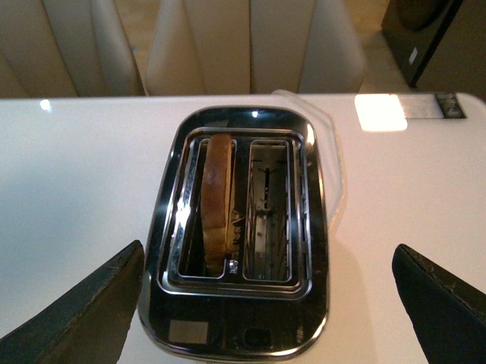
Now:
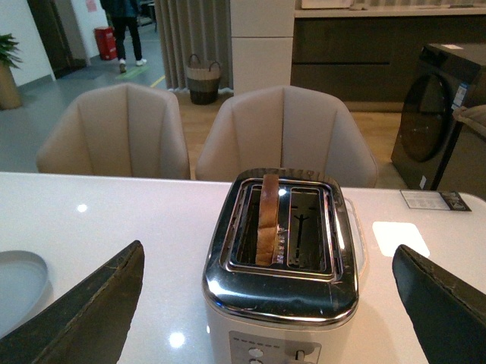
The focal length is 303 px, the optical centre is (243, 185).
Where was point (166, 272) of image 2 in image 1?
[123, 226]
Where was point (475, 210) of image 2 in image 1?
[472, 116]
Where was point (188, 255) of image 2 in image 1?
[146, 203]
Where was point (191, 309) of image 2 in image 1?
hidden
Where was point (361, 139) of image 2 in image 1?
[348, 26]
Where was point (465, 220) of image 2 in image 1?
[461, 131]
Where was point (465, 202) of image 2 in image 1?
[462, 105]
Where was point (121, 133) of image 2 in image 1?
[44, 34]
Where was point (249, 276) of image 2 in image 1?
[194, 299]
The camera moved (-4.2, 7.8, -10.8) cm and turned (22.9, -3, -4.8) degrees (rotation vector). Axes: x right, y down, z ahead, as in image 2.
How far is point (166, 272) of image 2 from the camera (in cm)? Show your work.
Same point in image 1: (123, 226)
Lens distortion: small
Corrected for the turn = (123, 226) rotated by (-22.9, 3, 4.8) degrees = (117, 350)
Disparity in y = 350 − 272 = 78 px
Pixels from centre = 350 − 185 = 165 px
Depth = (focal length × move down − pixels from centre × move ahead) / disparity = (303 × 7.8 − 165 × (-10.8)) / 78 = (2363.4 − (-1782)) / 78 = 4145.4 / 78 = 53.1 cm
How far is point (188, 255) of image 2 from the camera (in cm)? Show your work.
Same point in image 1: (146, 203)
Lens distortion: small
Corrected for the turn = (146, 203) rotated by (-22.9, 3, 4.8) degrees = (147, 324)
Disparity in y = 324 − 255 = 69 px
Pixels from centre = 324 − 185 = 139 px
Depth = (focal length × move down − pixels from centre × move ahead) / disparity = (303 × 7.8 − 139 × (-10.8)) / 69 = (2363.4 − (-1501.2)) / 69 = 3864.6 / 69 = 56.0 cm
